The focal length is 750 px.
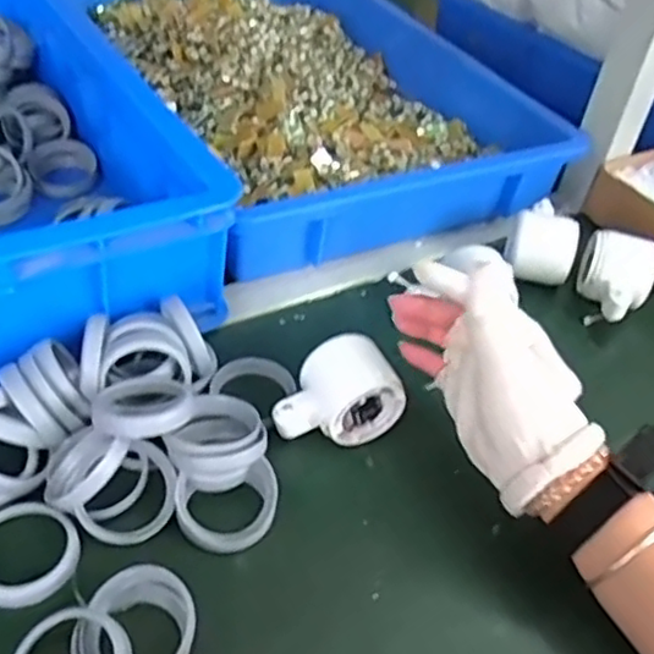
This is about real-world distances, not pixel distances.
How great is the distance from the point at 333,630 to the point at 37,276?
0.886 ft

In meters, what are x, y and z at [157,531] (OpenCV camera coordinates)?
(-0.100, 0.120, 0.438)

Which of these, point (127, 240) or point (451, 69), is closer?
point (127, 240)

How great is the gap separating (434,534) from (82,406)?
0.232 meters

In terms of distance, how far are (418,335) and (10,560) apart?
0.924 ft

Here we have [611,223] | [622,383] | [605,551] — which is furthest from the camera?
[611,223]

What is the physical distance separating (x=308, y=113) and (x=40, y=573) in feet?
1.754

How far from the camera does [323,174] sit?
66.6 cm

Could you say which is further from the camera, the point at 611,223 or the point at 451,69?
the point at 451,69

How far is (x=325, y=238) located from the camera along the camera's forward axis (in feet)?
2.003

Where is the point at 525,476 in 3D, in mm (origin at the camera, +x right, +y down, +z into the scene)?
(110, 83, 413)

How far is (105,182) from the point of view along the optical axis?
2.336 feet

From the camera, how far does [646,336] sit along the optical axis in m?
0.624

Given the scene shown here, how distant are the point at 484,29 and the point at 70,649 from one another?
90.1 centimetres

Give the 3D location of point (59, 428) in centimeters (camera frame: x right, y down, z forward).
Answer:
(-16.2, 6.2, 45.3)

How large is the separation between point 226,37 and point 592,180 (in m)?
0.428

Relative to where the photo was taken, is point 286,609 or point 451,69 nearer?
point 286,609

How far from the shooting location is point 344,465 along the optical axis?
0.491 meters

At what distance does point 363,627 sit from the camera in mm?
410

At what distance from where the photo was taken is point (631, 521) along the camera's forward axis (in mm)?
404

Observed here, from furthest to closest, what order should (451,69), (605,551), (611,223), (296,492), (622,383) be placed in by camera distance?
(451,69), (611,223), (622,383), (296,492), (605,551)

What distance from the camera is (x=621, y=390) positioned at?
57.0 cm

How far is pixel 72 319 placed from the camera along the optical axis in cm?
49.9
